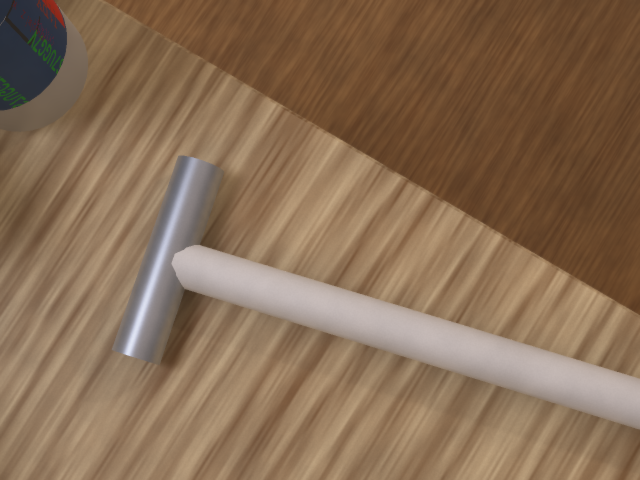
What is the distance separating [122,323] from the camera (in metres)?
0.56

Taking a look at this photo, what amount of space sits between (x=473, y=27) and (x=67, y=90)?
89.5 centimetres

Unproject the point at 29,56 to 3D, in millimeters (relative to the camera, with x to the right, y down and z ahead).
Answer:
(-145, -92, 534)

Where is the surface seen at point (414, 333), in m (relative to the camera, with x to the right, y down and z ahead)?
(0.048, 0.048, 0.548)

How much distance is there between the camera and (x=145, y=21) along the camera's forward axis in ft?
4.69

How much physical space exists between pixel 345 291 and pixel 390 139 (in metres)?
0.84

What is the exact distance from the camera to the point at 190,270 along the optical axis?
0.56 meters

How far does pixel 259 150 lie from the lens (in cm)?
59.7

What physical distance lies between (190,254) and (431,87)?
2.866 ft

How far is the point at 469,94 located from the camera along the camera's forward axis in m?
1.38

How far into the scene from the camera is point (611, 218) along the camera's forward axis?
1340mm

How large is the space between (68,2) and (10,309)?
18.1cm

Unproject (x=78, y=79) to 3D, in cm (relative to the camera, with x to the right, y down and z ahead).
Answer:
(-13.6, -9.0, 60.0)

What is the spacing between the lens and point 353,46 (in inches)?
55.26

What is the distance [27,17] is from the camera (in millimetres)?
516

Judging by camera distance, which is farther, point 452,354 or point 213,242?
point 213,242

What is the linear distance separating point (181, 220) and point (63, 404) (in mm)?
120

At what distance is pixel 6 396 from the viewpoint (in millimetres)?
583

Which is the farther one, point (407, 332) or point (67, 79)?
point (67, 79)

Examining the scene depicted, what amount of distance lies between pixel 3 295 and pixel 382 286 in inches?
8.26
